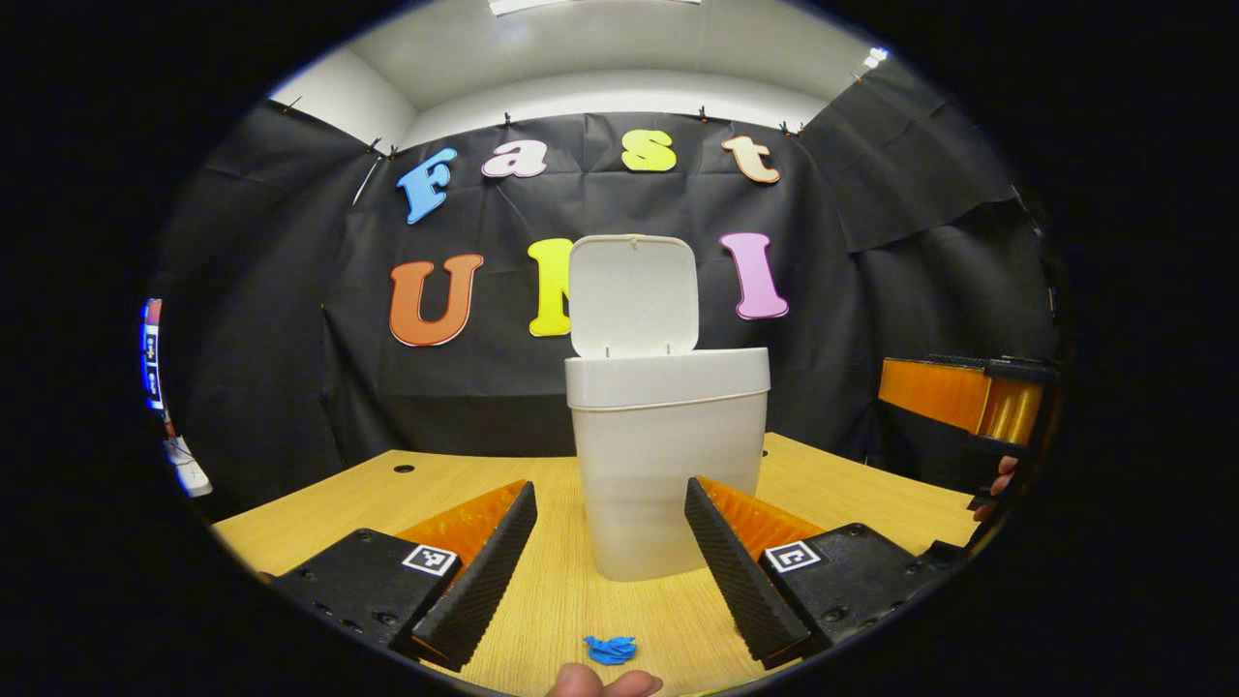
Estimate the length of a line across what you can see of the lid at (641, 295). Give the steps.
True size ≈ 18.0 cm
Edge pixels: (568, 298), (697, 293)
Size in pixels = √((697 - 568)² + (298 - 293)²) = 129 px
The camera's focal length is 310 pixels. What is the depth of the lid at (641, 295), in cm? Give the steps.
Distance from the camera = focal length × true size / size in pixels = 310 × 18.0 / 129 = 43.3 cm
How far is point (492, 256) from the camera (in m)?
0.749
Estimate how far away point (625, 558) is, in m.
0.231
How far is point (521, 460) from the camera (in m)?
0.637
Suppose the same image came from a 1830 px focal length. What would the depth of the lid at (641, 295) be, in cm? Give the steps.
Distance from the camera = focal length × true size / size in pixels = 1830 × 18.0 / 129 = 255.3 cm
